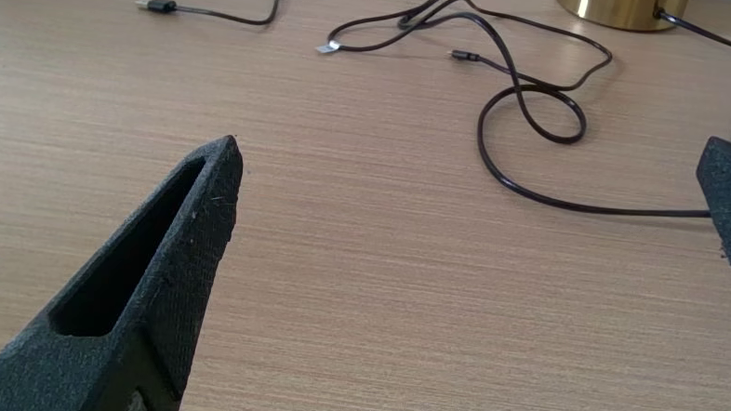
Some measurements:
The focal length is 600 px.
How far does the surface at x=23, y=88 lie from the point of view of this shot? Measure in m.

Approx. 0.396 metres.

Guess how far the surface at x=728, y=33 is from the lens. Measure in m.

Approx. 0.499 metres.

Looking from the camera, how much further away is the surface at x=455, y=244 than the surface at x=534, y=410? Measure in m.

Approx. 0.067 metres.

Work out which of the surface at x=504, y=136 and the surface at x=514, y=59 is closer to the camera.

The surface at x=504, y=136.

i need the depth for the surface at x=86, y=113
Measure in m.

Approx. 0.378 metres.

